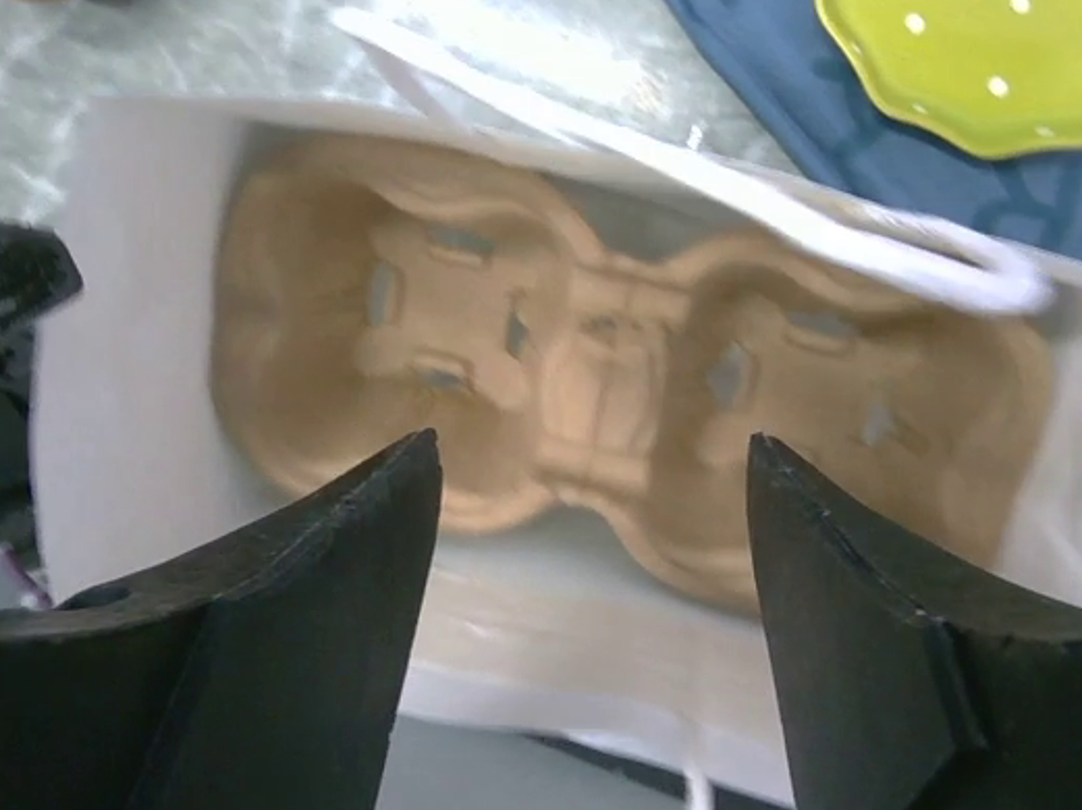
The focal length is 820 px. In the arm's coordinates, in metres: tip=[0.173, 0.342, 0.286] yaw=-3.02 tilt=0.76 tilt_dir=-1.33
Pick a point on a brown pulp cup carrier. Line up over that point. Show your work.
Brown pulp cup carrier: at (410, 285)
Where the gripper would land: (627, 395)
Error right in the picture ≈ -0.072 m
Error up in the picture ≈ 0.027 m
Picture right, in the arm's axes = (cos(yaw), sin(yaw)) = (cos(-3.02), sin(-3.02)) = (-0.993, -0.121)
Picture up, in the arm's axes = (-sin(yaw), cos(yaw)) = (0.121, -0.993)
Move = error right × picture right + error up × picture up = -0.072 × (-0.993, -0.121) + 0.027 × (0.121, -0.993) = (0.075, -0.018) m
Target = tip + move = (0.173, 0.342) + (0.075, -0.018) = (0.248, 0.324) m
Length of the move = √(0.075² + (-0.018)²) = 0.077 m
Lined up before the move (within 0.02 m)? 0.077 ≥ 0.02, so no
